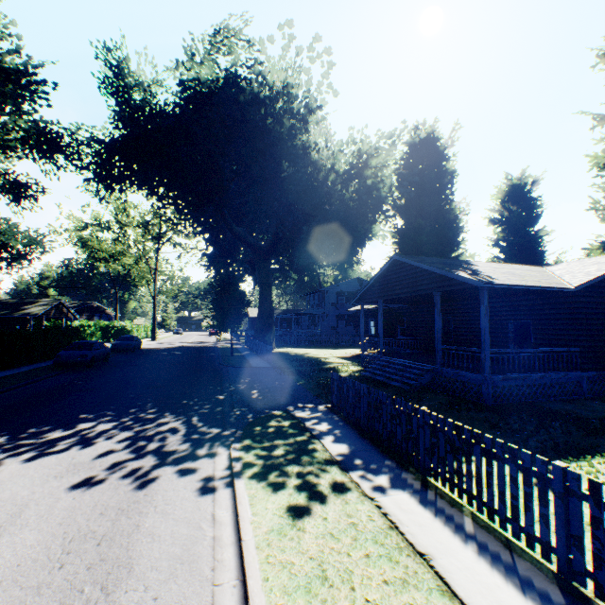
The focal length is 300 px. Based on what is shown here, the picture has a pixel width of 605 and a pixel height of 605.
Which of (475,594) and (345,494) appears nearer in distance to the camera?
(475,594)

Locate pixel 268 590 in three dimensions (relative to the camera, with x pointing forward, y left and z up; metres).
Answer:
(3.23, 0.36, -3.08)

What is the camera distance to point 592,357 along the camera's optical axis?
41.9 feet

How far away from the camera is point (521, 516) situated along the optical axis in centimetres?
470

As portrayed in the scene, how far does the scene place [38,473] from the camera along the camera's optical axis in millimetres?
5883

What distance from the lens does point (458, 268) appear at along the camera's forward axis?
44.3 ft

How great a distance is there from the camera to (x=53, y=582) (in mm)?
3424

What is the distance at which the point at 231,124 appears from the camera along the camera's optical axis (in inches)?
932

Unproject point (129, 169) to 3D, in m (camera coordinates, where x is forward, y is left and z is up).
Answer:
(24.91, 14.28, 10.94)

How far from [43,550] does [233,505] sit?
2.45 metres

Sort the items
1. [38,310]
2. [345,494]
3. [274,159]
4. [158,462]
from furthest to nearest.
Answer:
[38,310] > [274,159] > [158,462] > [345,494]

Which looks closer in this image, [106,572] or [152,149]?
[106,572]

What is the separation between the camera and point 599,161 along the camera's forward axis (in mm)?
20016

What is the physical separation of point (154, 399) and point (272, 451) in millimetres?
6937

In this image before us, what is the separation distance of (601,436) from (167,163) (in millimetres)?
32891

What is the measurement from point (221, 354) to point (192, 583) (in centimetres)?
2555

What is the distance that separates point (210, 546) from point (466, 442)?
4111 millimetres

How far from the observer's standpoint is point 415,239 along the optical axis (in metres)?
25.1

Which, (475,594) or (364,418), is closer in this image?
(475,594)

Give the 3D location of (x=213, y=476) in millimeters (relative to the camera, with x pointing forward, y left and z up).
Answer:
(5844, 1726, -3369)

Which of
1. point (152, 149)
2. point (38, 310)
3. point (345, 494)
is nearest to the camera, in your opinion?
point (345, 494)

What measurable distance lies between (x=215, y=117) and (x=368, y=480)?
1110 inches

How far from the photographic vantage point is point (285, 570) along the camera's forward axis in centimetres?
350
